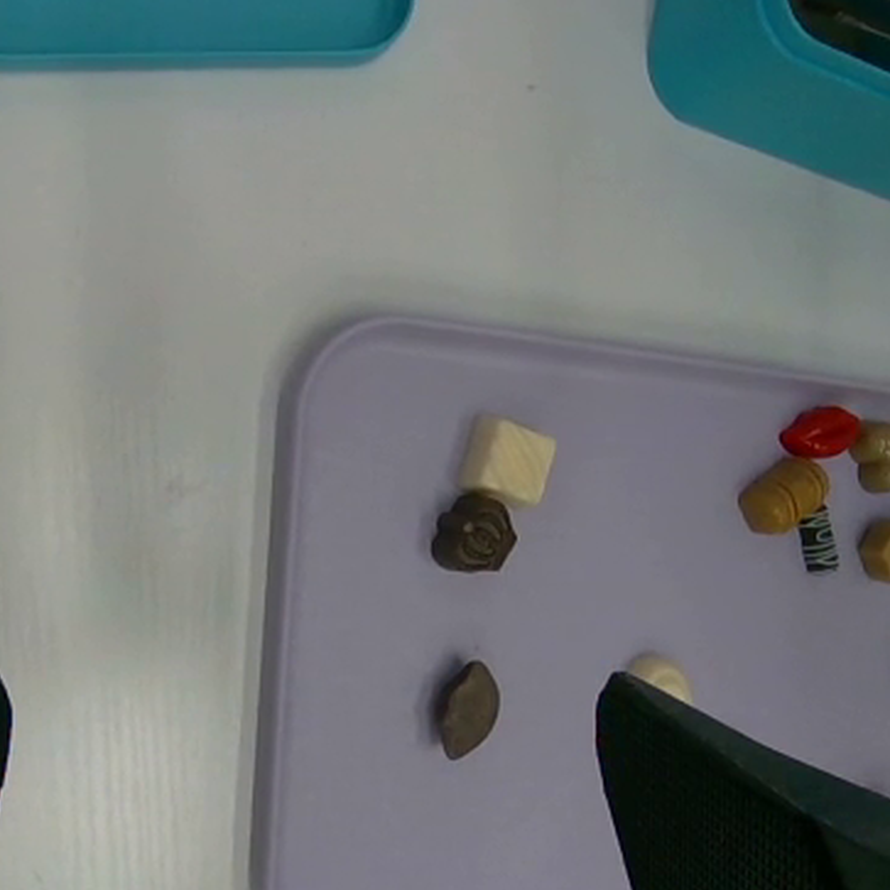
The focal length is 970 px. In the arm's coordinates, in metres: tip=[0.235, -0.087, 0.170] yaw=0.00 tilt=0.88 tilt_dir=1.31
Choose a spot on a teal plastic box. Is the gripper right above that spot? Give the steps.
Teal plastic box: at (739, 72)
Spot straight below the gripper: (150, 625)
Gap right in the picture ≈ 0.185 m
Gap up in the picture ≈ 0.180 m
Picture right, in the arm's axes = (cos(yaw), sin(yaw)) = (cos(0.00), sin(0.00)) = (1.000, 0.000)
Picture up, in the arm's axes = (-sin(yaw), cos(yaw)) = (0.000, 1.000)
Move = gap right × picture right + gap up × picture up = 0.185 × (1.000, 0.000) + 0.180 × (0.000, 1.000) = (0.185, 0.180) m
Target = tip + move = (0.235, -0.087) + (0.185, 0.180) = (0.420, 0.093) m
Length of the move = √(0.185² + 0.180²) = 0.258 m
Lined up (within 0.02 m)? 0.258 ≥ 0.02, so no
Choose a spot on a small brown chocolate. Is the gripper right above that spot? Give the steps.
Small brown chocolate: at (476, 538)
Spot straight below the gripper: (150, 625)
Gap right in the picture ≈ 0.102 m
Gap up in the picture ≈ 0.027 m
Picture right, in the arm's axes = (cos(yaw), sin(yaw)) = (cos(0.00), sin(0.00)) = (1.000, 0.000)
Picture up, in the arm's axes = (-sin(yaw), cos(yaw)) = (0.000, 1.000)
Move = gap right × picture right + gap up × picture up = 0.102 × (1.000, 0.000) + 0.027 × (0.000, 1.000) = (0.102, 0.027) m
Target = tip + move = (0.235, -0.087) + (0.102, 0.027) = (0.337, -0.060) m
Length of the move = √(0.102² + 0.027²) = 0.106 m
Lined up (within 0.02 m)? 0.106 ≥ 0.02, so no
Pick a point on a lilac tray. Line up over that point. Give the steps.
Lilac tray: at (410, 864)
Spot straight below the gripper: (150, 625)
Gap right in the picture ≈ 0.089 m
Gap up in the picture ≈ -0.084 m
Picture right, in the arm's axes = (cos(yaw), sin(yaw)) = (cos(0.00), sin(0.00)) = (1.000, 0.000)
Picture up, in the arm's axes = (-sin(yaw), cos(yaw)) = (0.000, 1.000)
Move = gap right × picture right + gap up × picture up = 0.089 × (1.000, 0.000) + (-0.084) × (0.000, 1.000) = (0.089, -0.084) m
Target = tip + move = (0.235, -0.087) + (0.089, -0.084) = (0.324, -0.171) m
Length of the move = √(0.089² + (-0.084)²) = 0.122 m
Lined up to begin with (within 0.02 m)? 0.122 ≥ 0.02, so no
